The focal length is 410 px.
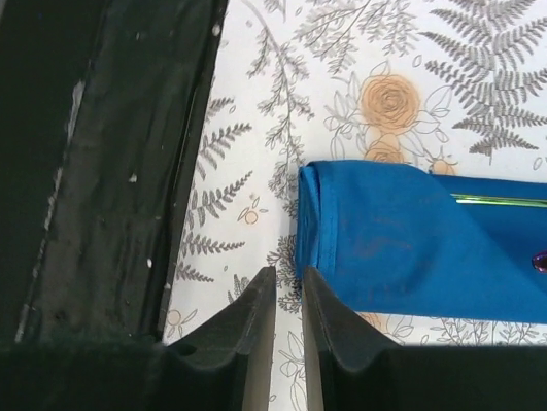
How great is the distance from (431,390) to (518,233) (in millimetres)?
248

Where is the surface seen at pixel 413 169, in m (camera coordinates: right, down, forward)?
(0.082, -0.021, 0.235)

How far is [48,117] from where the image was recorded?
0.244 metres

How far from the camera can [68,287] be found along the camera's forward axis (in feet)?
0.758

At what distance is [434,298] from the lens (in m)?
0.225

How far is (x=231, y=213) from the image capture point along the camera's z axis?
0.244 metres

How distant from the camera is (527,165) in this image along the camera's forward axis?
261 millimetres

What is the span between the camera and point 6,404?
0.031 meters

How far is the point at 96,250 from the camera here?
0.235 metres

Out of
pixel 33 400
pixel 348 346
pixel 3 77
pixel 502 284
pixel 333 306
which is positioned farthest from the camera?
pixel 3 77

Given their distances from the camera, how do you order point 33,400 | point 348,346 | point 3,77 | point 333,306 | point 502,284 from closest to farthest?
1. point 33,400
2. point 348,346
3. point 333,306
4. point 502,284
5. point 3,77

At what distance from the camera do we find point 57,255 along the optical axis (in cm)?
23.3

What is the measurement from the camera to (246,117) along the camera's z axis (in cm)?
25.3

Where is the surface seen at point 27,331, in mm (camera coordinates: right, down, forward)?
(-137, 70, 226)

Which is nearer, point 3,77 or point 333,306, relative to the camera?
point 333,306

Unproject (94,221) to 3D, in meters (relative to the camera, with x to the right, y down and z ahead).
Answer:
(-0.103, 0.010, 0.238)

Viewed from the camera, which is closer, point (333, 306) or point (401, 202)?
point (333, 306)

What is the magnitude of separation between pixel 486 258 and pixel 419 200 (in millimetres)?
52

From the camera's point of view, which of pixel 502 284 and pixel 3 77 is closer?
pixel 502 284

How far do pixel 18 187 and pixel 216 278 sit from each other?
125mm

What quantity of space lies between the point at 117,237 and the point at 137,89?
90mm

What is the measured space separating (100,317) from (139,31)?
174mm

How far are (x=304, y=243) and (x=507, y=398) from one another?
0.644 ft
